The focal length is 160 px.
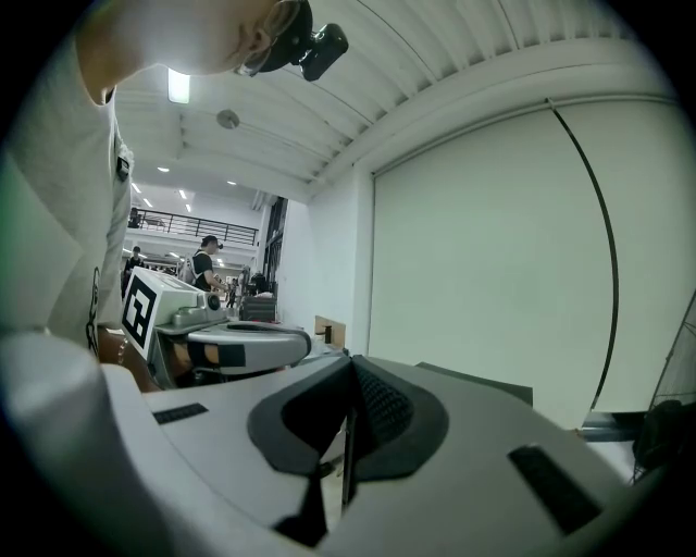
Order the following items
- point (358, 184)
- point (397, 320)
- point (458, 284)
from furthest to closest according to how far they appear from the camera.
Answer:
point (358, 184), point (397, 320), point (458, 284)

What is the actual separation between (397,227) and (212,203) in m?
8.067

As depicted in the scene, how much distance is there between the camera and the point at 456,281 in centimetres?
97.0

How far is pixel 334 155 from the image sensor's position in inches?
67.45

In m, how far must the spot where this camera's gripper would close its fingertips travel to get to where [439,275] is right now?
1.145

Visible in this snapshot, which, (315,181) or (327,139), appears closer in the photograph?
(327,139)

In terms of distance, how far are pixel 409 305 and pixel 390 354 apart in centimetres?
46.2

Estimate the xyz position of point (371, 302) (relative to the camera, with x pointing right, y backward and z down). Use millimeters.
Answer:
(200, -1533, 259)

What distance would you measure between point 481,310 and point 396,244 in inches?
32.32

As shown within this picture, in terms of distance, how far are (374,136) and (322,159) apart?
0.792 m

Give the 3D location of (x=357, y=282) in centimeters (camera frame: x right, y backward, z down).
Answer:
(6.4, -147.3, 6.1)

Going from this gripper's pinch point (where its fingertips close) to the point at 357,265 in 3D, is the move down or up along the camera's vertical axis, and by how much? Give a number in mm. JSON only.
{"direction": "up", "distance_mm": 139}

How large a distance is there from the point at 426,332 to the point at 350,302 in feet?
2.256

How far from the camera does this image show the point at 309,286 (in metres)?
2.107

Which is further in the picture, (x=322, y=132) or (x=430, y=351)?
(x=322, y=132)

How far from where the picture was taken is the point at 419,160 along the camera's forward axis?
1.193 meters

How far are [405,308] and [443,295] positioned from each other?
32.4 cm

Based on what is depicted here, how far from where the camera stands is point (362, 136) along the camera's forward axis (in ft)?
4.443

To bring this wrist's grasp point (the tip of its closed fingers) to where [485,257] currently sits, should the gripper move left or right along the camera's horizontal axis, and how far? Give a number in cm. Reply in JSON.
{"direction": "right", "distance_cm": 82.0}

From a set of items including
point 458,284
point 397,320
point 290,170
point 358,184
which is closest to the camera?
point 458,284

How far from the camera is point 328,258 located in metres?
1.807

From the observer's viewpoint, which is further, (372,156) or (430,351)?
(372,156)

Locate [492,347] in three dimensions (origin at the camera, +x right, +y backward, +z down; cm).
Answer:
(83.4, -74.6, 42.4)

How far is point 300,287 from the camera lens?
231.0cm

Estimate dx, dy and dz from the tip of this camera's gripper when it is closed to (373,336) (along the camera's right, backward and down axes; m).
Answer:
(0.224, -1.364, 0.516)

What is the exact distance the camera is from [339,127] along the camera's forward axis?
1.313 m

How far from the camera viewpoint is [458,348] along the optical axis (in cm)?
90.9
